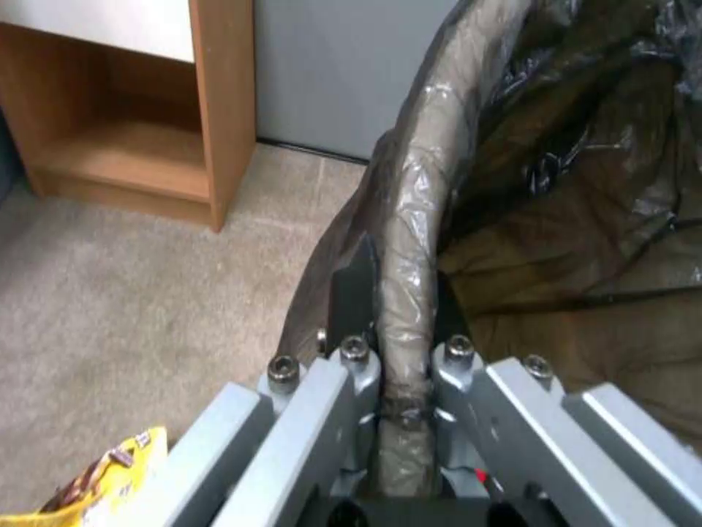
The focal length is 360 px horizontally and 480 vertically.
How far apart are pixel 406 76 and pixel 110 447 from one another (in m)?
0.792

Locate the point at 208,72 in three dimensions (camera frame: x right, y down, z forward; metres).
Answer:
(-0.236, -0.243, 0.599)

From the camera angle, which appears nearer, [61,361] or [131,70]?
[61,361]

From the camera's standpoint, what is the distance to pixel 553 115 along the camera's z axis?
0.181 meters

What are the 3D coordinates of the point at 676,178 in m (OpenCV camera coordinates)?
(0.168, -0.033, 0.182)

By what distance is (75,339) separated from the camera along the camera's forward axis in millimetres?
558

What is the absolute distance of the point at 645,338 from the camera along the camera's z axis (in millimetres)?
205

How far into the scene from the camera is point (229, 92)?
2.320 feet

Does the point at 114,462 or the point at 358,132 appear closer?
the point at 114,462

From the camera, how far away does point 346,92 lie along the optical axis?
2.897 feet

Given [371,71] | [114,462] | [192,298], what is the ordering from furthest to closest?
[371,71]
[192,298]
[114,462]

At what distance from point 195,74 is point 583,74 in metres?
0.886

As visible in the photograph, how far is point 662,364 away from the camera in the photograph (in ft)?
0.656

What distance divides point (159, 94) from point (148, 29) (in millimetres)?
376

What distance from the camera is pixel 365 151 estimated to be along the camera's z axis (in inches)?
37.81

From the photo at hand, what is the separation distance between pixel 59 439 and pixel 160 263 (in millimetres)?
268

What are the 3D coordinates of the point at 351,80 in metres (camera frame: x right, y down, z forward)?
(0.005, -0.336, 0.868)

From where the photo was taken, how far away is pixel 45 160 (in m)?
0.693

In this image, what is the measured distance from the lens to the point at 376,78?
33.90 inches

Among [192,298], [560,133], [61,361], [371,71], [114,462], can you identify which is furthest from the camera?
[371,71]

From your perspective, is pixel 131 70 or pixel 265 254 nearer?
pixel 265 254

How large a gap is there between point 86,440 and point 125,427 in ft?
0.151

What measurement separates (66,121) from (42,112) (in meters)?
0.061
